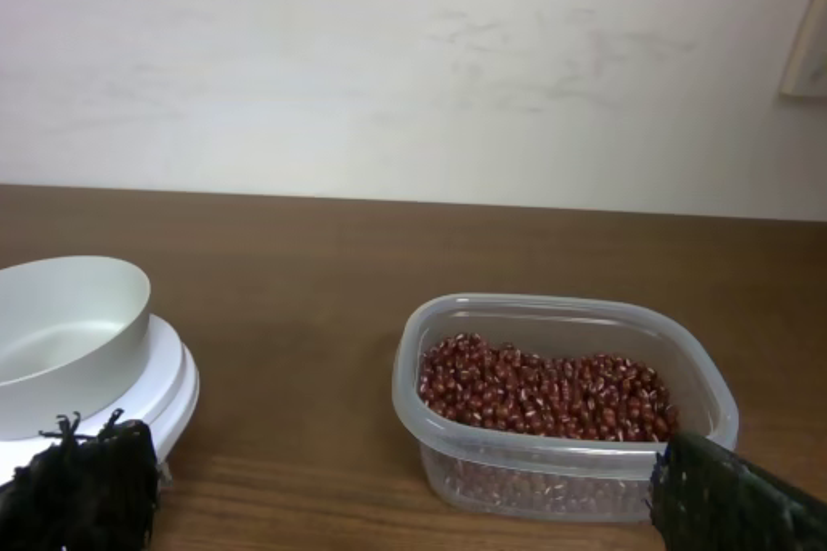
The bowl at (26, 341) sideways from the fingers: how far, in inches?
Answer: For the bowl at (26, 341): 9.4 inches left.
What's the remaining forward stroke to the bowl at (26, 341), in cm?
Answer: It's 19.5 centimeters.
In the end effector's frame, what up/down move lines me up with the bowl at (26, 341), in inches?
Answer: Move the gripper 4.2 inches down.
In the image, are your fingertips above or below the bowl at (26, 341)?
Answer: The fingertips appear below the bowl at (26, 341) in the image.
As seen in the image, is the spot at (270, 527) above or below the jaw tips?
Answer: The spot at (270, 527) appears below the jaw tips in the image.
